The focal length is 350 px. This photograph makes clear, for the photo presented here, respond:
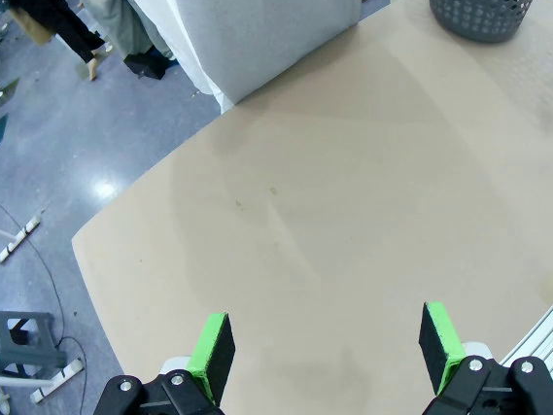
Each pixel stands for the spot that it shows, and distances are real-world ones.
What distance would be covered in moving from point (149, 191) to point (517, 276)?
60.4cm

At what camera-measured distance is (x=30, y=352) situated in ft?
4.236

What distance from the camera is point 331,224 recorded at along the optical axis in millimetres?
496

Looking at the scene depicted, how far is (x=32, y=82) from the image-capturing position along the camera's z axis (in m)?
2.426

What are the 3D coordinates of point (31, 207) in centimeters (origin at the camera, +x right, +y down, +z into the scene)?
(-158.3, 0.7, 188.5)

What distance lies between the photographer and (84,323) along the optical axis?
152.5 cm

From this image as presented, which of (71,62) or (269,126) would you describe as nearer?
(269,126)

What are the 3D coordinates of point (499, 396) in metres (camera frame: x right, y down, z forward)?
(0.062, 0.054, 0.075)

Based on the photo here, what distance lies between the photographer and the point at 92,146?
1.906 m

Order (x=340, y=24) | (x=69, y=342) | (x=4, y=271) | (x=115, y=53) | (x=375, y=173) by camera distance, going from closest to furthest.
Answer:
(x=375, y=173) < (x=340, y=24) < (x=69, y=342) < (x=4, y=271) < (x=115, y=53)

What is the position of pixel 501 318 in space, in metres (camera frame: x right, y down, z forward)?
(0.302, 0.152, 0.391)

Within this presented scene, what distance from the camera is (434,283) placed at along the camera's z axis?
1.419 feet

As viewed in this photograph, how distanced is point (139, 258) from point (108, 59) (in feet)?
7.256

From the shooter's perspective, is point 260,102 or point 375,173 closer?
point 375,173

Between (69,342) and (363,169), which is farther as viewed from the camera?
(69,342)

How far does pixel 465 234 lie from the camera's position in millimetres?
442

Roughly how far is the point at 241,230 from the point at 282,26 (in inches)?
13.00

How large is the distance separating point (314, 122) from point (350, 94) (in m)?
0.081

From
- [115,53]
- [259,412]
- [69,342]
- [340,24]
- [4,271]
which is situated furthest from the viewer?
[115,53]

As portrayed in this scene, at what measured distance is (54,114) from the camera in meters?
2.140

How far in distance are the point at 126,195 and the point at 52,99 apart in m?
2.299

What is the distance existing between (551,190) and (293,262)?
41.8 centimetres

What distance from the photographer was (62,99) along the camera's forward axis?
2169 mm
